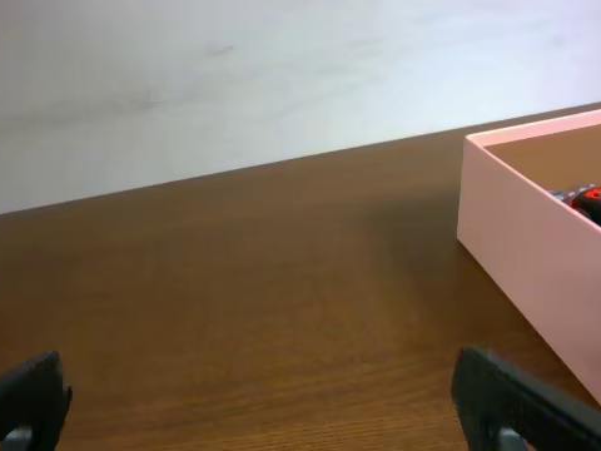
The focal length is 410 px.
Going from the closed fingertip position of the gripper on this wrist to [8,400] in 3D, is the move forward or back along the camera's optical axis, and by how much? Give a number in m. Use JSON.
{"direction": "back", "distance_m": 0.025}

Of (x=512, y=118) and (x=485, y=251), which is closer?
(x=485, y=251)

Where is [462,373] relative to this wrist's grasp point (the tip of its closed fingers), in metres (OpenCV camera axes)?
(0.046, 0.000, 0.001)

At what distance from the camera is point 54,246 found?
49.2cm

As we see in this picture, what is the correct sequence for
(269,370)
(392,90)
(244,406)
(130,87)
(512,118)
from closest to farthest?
(244,406), (269,370), (130,87), (392,90), (512,118)

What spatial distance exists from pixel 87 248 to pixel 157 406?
0.897 feet

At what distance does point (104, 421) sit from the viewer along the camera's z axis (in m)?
0.271

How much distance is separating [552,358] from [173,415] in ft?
0.833

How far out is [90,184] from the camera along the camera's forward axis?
1.973ft

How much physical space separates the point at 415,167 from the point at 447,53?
172 mm

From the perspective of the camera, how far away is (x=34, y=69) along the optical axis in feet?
1.670

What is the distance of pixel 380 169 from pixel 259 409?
0.366 m

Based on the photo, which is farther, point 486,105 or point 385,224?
point 486,105

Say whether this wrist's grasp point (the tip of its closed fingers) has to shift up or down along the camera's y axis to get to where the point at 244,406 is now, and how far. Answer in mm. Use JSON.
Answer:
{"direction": "down", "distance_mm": 88}

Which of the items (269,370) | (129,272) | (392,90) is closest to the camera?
(269,370)

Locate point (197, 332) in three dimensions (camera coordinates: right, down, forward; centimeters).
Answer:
(-8.7, 8.9, 33.3)

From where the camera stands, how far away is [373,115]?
1.978ft

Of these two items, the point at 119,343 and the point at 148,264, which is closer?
the point at 119,343

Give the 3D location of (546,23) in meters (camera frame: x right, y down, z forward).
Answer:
(0.325, -0.269, 0.567)

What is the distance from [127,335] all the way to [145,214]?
22.5 cm

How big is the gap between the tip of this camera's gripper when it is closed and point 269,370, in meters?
0.211

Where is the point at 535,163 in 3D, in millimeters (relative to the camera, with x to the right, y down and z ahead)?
(197, -52, 360)

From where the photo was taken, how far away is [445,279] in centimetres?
35.1

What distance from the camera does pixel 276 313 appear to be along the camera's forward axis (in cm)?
34.1

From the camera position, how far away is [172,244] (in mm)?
457

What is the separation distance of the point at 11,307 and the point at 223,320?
0.783ft

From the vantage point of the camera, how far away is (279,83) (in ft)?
1.844
